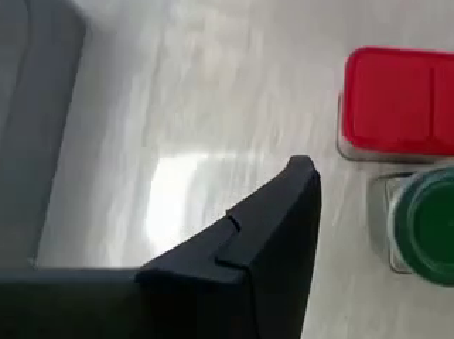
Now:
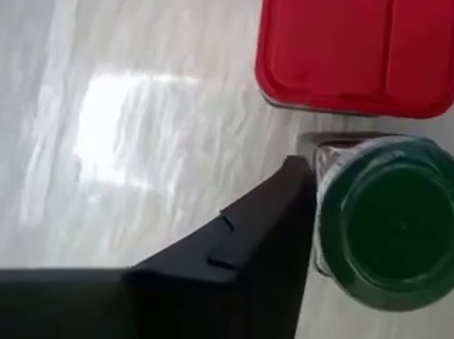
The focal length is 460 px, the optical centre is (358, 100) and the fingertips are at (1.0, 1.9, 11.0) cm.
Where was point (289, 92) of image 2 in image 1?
[366, 143]
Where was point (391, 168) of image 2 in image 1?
[437, 186]
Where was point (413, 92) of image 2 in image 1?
out of view
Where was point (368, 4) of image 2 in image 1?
[418, 77]
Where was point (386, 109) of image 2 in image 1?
[436, 150]
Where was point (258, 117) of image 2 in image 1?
[334, 173]
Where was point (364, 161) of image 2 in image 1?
[418, 183]
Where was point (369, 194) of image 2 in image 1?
[424, 205]
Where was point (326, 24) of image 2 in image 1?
[389, 93]
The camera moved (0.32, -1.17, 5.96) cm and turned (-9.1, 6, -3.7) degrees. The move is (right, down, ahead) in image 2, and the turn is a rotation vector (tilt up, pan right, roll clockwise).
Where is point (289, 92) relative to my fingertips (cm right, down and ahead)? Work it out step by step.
Match in image 1: (366, 143)
Lens distortion: small
With the camera's turn undone = (366, 143) rotated by (9.1, -6, 3.7) degrees = (317, 69)
Shift in x = 317 − 289 = 28 px
Pixels from centre = 317 − 358 = -41 px
Depth = (focal length × move right − pixels from centre × move ahead) / shift = (460 × 0.32 − (-41) × 5.96) / 28 = (147.2 − (-244.36)) / 28 = 391.56 / 28 = 14.0 cm
Right of the camera = (x − centre x) × depth / focal length = (289 − 358) × 14.0 / 460 = -2.1 cm
Down from the camera = (y − centre y) × depth / focal length = (92 − 100) × 14.0 / 460 = -0.2 cm
From the fingertips = (right, down, depth) − fingertips = (-2.1, -0.2, 14.0) − (1.0, 1.9, 11.0) = (-3.1, -2.1, 3.0) cm
Between the fingers? no
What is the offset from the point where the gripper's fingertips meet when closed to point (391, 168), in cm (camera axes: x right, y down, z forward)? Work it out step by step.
Match in image 1: (437, 186)
Lens distortion: small
With the camera's turn undone = (437, 186) rotated by (9.1, -6, 3.7) degrees = (384, 115)
Shift in y = 115 − 168 = -53 px
Pixels from centre = 115 − 100 = 15 px
Depth = (focal length × move down − pixels from centre × move ahead) / shift = (460 × (-1.17) − 15 × 5.96) / (-53) = (-538.2 − 89.4) / (-53) = -627.6 / (-53) = 11.8 cm
Right of the camera = (x − centre x) × depth / focal length = (391 − 358) × 11.8 / 460 = 0.8 cm
Down from the camera = (y − centre y) × depth / focal length = (168 − 100) × 11.8 / 460 = 1.7 cm
From the fingertips = (right, down, depth) − fingertips = (0.8, 1.7, 11.8) − (1.0, 1.9, 11.0) = (-0.2, -0.2, 0.8) cm
Between the fingers? maybe
